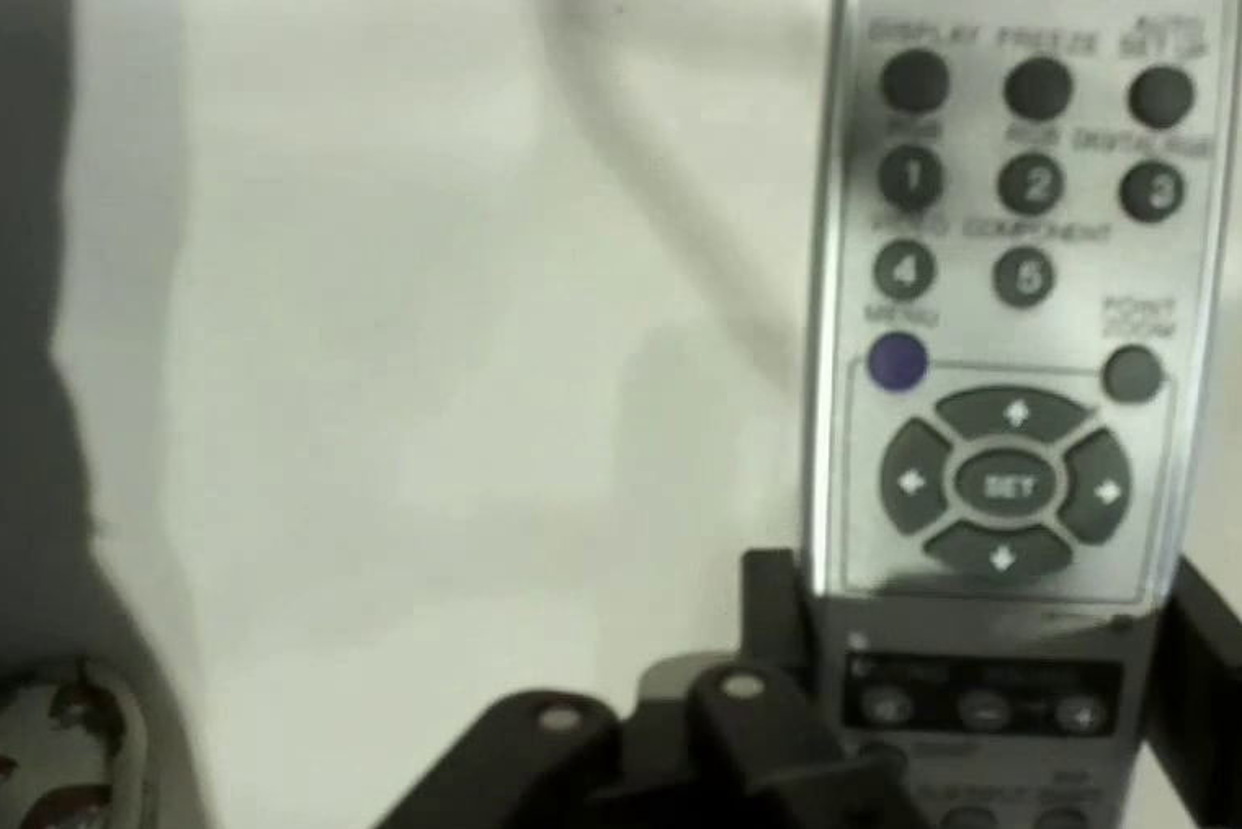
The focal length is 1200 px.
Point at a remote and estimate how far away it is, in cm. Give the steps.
Position in the image: (1035, 41)
Edge pixels: (810, 375), (1199, 410)
Size in the image = sqrt((1199 - 810)**2 + (410 - 375)**2) = 391 px
Real size ~ 4.6 cm
Distance from the camera = focal length * real size / size in the image = 1200 * 4.6 / 391 = 14.1 cm
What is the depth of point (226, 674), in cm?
23.8
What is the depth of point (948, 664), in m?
0.150
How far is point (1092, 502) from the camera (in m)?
0.145
